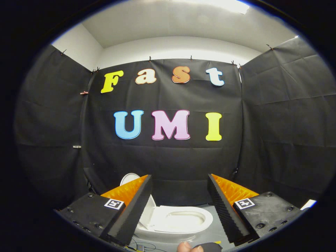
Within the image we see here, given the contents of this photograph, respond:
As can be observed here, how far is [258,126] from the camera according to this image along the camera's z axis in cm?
82.1

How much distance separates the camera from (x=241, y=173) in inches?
36.33

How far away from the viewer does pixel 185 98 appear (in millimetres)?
1097

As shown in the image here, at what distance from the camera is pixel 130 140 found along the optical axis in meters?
1.085

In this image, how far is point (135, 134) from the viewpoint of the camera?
1.088 m

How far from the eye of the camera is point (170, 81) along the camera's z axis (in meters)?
1.136

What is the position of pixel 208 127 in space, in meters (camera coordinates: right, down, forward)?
(0.382, 0.019, 1.041)

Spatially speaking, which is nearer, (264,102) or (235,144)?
(264,102)

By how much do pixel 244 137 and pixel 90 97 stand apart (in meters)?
1.901

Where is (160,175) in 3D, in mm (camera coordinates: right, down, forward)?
(-82, 547, 1026)

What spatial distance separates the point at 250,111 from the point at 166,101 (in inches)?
33.82

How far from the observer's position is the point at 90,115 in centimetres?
116.2

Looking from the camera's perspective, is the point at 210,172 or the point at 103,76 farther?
the point at 103,76

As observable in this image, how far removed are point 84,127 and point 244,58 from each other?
2.475 metres

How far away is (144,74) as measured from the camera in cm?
118.4

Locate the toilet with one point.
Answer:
[175,224]

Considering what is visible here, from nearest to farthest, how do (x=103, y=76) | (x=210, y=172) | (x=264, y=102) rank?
(x=264, y=102), (x=210, y=172), (x=103, y=76)

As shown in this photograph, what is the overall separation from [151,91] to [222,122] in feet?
2.652
